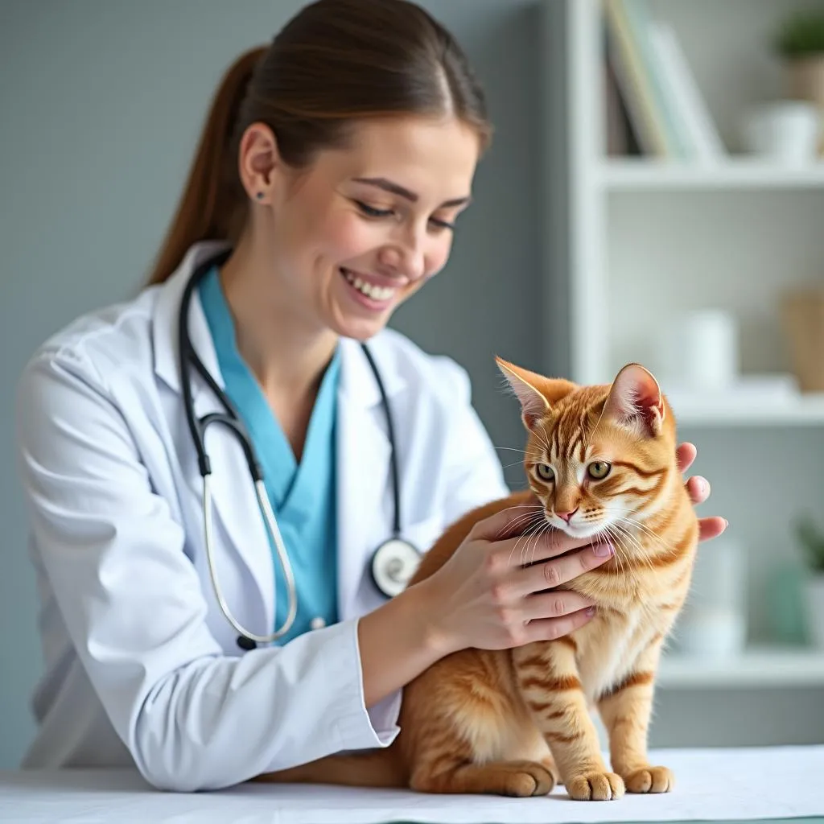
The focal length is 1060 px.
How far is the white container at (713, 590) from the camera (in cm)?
223.8
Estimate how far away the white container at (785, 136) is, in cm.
224.8
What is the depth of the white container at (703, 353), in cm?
225.4
